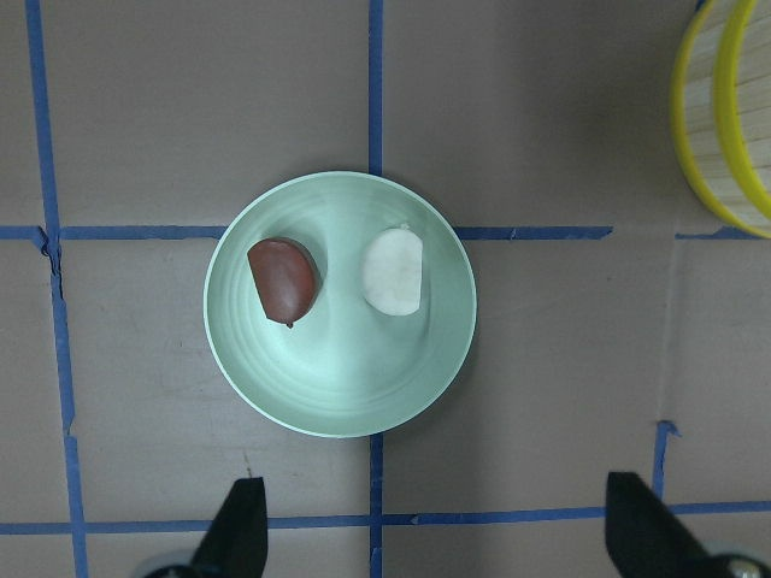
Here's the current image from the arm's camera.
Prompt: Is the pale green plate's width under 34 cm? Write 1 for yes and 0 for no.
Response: 1

